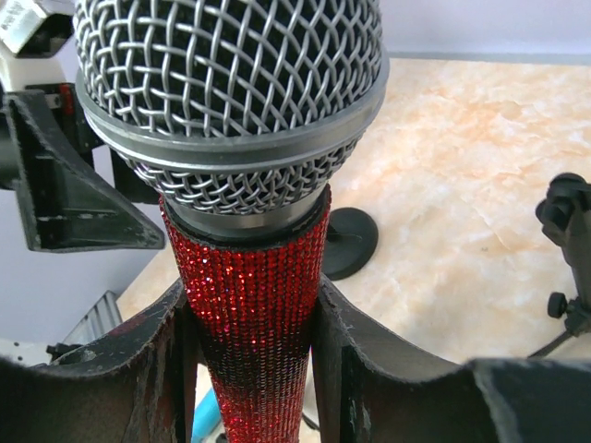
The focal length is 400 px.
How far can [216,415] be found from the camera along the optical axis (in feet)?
1.582

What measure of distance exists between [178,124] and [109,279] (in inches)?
34.68

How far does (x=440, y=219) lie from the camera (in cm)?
48.7

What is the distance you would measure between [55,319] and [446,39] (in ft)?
2.999

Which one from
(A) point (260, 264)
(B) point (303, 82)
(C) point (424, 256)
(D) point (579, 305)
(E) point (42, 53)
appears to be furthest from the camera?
(C) point (424, 256)

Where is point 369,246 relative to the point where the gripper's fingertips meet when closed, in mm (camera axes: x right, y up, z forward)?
(107, -11, 363)

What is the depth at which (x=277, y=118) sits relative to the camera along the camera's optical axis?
6.0 centimetres

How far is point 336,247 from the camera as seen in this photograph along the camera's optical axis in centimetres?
53.1

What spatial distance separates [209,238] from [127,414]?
3.6 cm

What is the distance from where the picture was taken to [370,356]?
7.5 cm

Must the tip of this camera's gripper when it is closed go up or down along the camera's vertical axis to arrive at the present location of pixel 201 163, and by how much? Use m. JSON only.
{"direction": "up", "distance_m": 0.030}

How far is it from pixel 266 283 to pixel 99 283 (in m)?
0.858

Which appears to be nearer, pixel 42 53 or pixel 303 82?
pixel 303 82

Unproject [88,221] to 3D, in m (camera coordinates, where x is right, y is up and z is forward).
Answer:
(-0.135, 0.000, 0.251)

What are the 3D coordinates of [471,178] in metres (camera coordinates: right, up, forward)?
(0.212, 0.052, 0.496)

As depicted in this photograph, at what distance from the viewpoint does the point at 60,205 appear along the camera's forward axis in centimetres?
24.8

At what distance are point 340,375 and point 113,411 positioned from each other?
4.4 cm

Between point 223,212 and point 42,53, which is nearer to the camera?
point 223,212

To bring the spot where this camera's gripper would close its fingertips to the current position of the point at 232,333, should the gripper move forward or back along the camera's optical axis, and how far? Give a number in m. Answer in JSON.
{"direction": "back", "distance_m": 0.044}

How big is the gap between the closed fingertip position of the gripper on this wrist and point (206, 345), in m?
0.038

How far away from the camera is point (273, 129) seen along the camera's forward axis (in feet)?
0.200

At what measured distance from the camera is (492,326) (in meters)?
0.387

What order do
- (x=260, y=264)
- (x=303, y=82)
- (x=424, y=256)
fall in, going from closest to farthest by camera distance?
(x=303, y=82) → (x=260, y=264) → (x=424, y=256)

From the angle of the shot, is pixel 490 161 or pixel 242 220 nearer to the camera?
pixel 242 220

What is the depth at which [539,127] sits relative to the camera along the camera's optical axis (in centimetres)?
48.3

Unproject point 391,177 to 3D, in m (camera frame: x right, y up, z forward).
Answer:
(0.133, 0.061, 0.571)

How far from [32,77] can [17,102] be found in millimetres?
48
